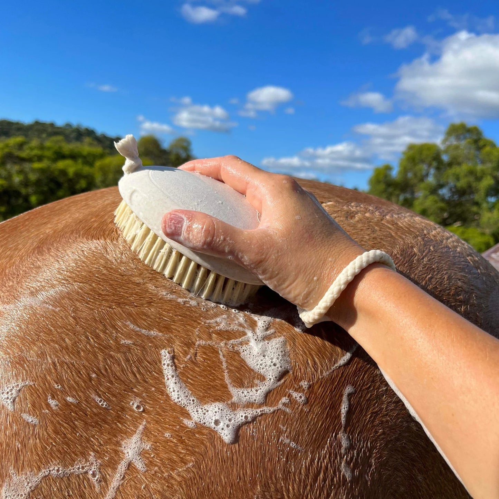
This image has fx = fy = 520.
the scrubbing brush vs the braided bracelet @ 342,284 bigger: the scrubbing brush
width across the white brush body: 7 centimetres
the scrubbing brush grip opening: 8 centimetres
